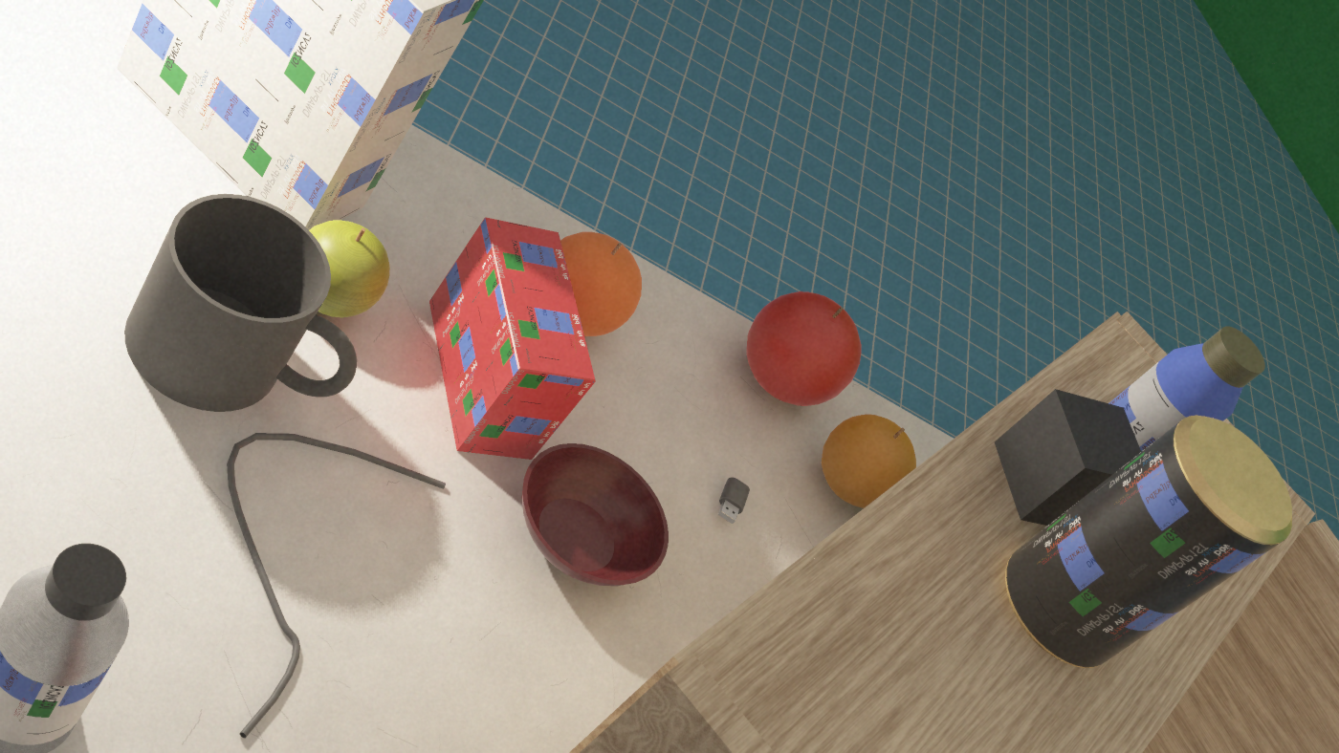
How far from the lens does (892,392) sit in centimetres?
232.1

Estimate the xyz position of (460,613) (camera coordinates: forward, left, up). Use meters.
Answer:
(0.897, 0.120, -0.136)

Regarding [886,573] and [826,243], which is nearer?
[886,573]

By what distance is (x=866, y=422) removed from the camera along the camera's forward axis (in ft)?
3.627

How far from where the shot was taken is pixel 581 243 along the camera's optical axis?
1054 mm

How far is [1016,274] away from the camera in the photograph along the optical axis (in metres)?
2.716

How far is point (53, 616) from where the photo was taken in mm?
655

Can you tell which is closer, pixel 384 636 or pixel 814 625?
pixel 814 625

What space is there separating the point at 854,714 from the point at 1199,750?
1.494 feet

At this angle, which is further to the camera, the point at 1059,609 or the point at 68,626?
the point at 1059,609

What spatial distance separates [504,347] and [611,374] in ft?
0.539

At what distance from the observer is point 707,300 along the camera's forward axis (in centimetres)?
119.0

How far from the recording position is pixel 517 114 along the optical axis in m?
2.253

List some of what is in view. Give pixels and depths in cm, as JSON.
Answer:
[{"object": "box", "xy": [510, 340], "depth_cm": 92.7}, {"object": "block", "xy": [1064, 453], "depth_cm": 76.6}]

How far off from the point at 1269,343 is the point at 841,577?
2.623 metres

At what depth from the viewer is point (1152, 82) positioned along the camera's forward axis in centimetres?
354.8

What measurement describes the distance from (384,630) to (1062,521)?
37.4 cm

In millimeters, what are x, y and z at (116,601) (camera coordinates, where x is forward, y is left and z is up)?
(661, 234, -95)
